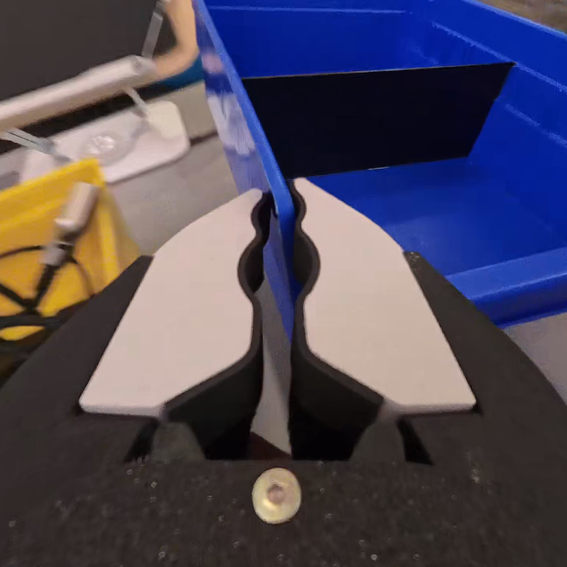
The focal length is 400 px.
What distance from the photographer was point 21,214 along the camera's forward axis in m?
0.342

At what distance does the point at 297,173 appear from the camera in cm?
26.3

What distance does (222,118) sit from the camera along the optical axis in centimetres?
22.2

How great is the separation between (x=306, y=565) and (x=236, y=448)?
0.783 ft

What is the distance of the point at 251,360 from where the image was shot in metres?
0.073

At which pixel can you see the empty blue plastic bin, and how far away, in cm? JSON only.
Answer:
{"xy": [477, 236], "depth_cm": 24.3}

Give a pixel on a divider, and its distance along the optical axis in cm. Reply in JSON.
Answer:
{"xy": [368, 118], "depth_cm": 24.4}

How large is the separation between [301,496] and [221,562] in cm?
1.1

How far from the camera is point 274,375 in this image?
0.300 meters

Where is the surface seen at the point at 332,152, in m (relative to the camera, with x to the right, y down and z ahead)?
(0.033, -0.090, 0.258)

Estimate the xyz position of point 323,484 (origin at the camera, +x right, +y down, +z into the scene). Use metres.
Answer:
(0.005, 0.024, 0.055)

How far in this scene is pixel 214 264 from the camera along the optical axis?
0.301ft

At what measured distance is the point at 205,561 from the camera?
0.162ft

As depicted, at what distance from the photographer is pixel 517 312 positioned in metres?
0.164
